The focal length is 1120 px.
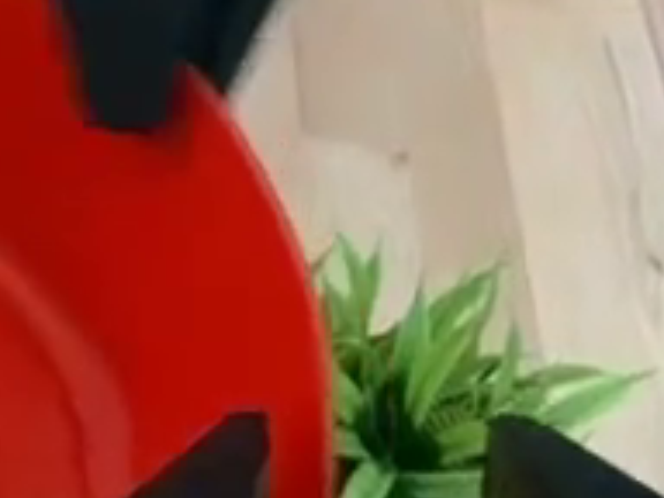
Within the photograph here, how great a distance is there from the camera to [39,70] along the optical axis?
131 mm

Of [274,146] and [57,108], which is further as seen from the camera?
[274,146]

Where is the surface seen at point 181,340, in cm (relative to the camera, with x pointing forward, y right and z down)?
(13.1, -1.8, 1.1)

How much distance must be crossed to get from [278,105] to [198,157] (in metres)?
0.348

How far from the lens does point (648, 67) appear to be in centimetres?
56.0

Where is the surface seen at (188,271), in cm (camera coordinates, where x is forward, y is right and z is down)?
(12.8, -1.7, 0.3)

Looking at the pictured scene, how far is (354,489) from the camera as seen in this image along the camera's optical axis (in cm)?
24.3

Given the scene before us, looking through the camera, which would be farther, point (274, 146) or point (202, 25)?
point (274, 146)

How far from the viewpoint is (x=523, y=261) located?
46.8cm

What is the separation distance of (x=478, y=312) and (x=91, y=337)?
14.1cm

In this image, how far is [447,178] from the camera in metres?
0.478

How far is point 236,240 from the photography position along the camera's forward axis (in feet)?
0.398

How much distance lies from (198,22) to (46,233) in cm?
3.8

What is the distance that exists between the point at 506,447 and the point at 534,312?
366mm

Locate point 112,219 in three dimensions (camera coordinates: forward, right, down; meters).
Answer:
(0.135, -0.027, -0.004)

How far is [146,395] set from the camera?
0.137 meters

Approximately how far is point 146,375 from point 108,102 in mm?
36

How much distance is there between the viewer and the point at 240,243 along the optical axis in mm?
121

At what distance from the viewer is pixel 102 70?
0.119 metres

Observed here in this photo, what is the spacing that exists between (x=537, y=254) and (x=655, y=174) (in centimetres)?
8.7
